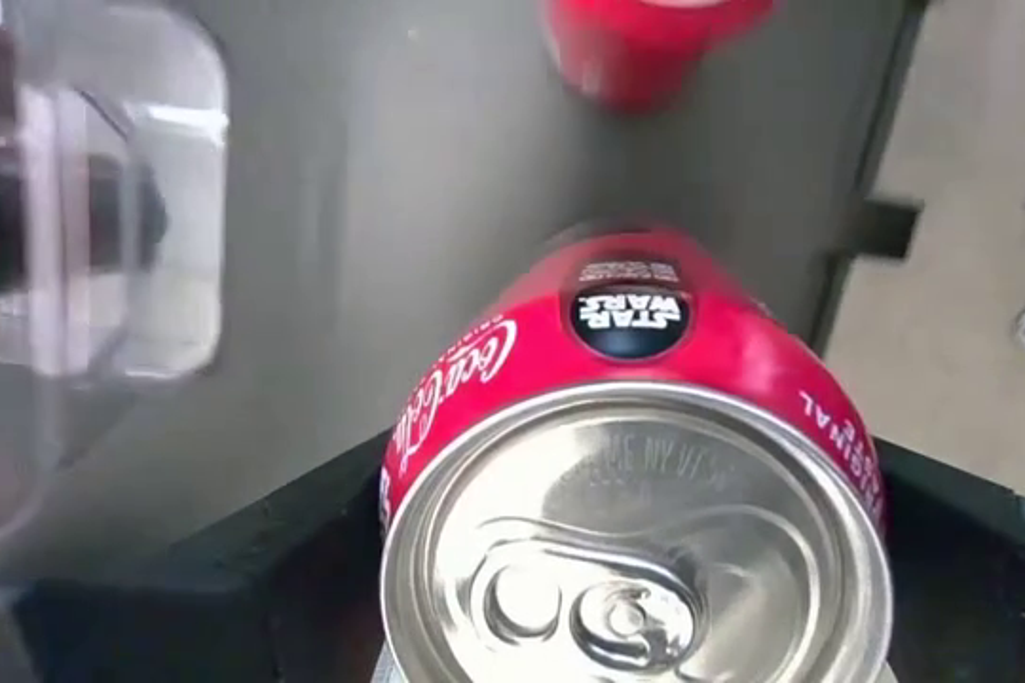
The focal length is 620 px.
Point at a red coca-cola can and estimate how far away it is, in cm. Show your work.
Location: (638, 513)
Edge pixels: (384, 457), (875, 457)
Size in pixels = 875 - 384 = 491 px
Actual size ≈ 6.2 cm
Depth = focal length * actual size / size in pixels = 620 * 6.2 / 491 = 7.8 cm
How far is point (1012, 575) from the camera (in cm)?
6.5
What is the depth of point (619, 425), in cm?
6.9
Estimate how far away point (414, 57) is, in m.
0.230
